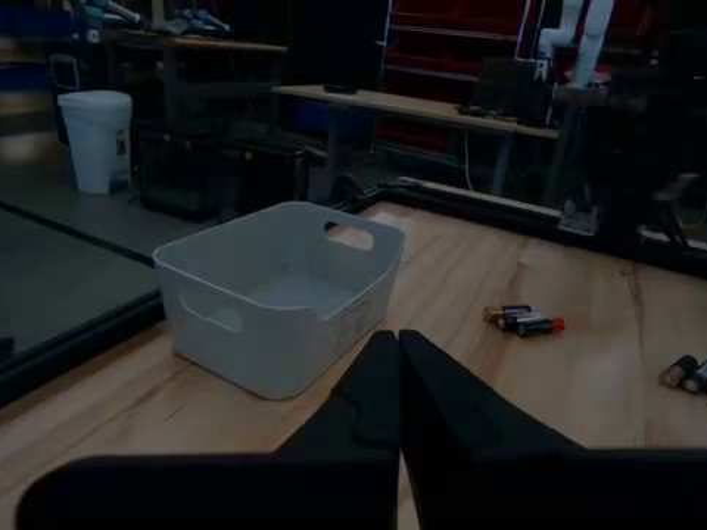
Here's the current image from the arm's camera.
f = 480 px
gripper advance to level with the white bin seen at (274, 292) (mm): 342
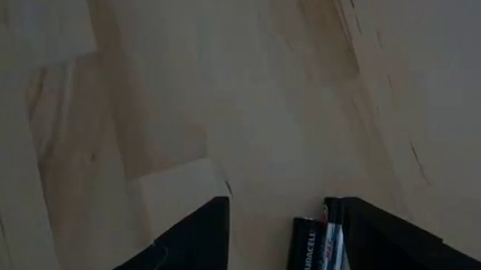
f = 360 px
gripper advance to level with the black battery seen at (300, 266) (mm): 45
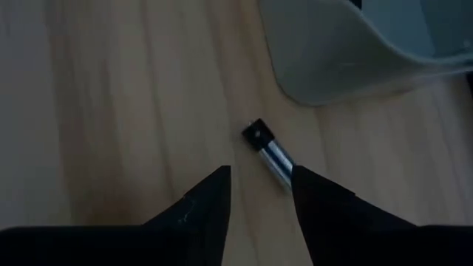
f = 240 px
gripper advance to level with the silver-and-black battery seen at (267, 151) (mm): 30
